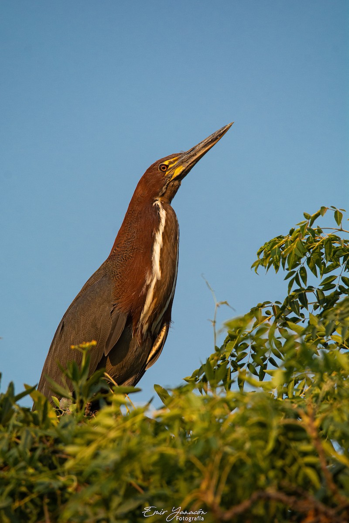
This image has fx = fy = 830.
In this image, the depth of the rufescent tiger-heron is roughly 111.4 cm.
